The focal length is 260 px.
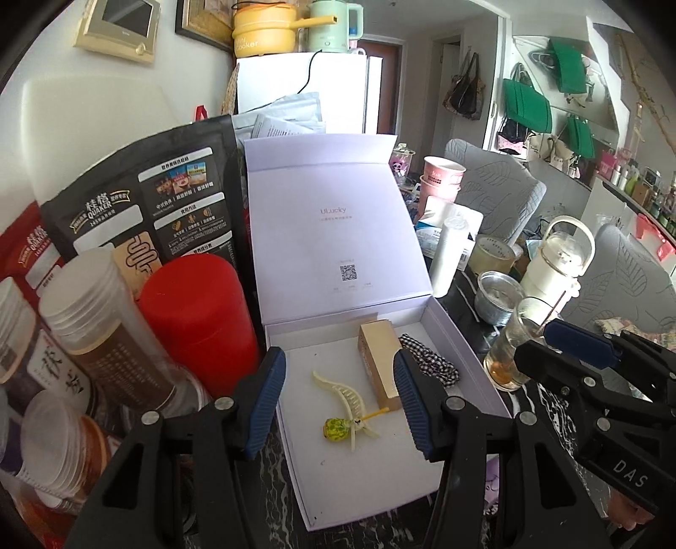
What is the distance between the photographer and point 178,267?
0.206m

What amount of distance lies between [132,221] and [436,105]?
122.09 inches

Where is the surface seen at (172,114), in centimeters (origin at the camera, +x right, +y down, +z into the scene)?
(-35.1, -36.7, 37.9)

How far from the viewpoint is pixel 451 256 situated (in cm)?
36.1

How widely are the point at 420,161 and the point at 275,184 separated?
9.664ft

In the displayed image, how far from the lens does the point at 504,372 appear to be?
0.260 metres

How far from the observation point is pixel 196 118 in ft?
1.734

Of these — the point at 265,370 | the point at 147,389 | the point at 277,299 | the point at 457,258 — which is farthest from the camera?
the point at 457,258

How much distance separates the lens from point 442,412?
73 millimetres

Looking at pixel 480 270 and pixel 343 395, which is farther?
pixel 480 270

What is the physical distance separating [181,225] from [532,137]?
7.344ft

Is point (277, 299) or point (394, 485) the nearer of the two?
point (394, 485)

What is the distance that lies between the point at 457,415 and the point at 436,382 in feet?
0.068

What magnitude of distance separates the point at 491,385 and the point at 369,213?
0.269 meters

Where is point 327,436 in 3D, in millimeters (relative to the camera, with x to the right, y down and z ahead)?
(-9, 151, 230)

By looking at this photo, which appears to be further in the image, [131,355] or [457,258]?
[457,258]

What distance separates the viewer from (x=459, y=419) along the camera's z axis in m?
0.066

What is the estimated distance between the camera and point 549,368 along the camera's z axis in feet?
0.294

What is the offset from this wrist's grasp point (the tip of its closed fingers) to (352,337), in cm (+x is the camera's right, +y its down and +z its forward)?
(2.2, 3.4, 21.2)

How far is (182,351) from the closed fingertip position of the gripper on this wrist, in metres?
0.134

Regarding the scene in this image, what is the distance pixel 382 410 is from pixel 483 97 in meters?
2.182

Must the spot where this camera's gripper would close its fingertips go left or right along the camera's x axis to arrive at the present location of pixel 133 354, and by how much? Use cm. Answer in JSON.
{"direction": "left", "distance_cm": 11.5}

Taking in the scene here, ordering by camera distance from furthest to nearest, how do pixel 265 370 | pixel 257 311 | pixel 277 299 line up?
pixel 257 311 → pixel 277 299 → pixel 265 370

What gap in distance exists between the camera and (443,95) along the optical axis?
2.017 m

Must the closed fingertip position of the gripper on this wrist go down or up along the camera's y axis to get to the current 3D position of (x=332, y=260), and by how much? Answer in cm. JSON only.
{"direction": "up", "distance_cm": 6.6}

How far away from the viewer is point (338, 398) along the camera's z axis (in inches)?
10.87

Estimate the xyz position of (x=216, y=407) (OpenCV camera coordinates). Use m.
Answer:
(-0.039, 0.040, 0.071)
